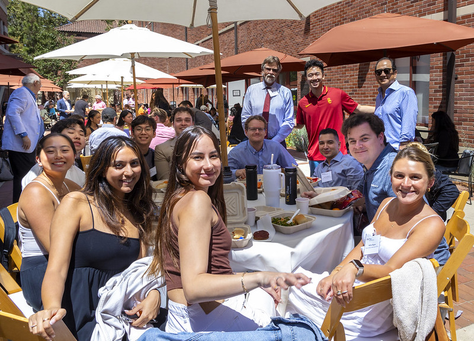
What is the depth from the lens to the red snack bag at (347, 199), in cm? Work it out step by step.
Edge pixels: (332, 209), (360, 192)
Physical span parallel to the image plane ≈ 24.7 cm
Span in pixels = sqrt((360 - 332)^2 + (209 - 192)^2) = 33 px
Focal length ≈ 380 px
Depth = focal length * physical span / span in pixels = 380 * 24.7 / 33 = 284.4 cm
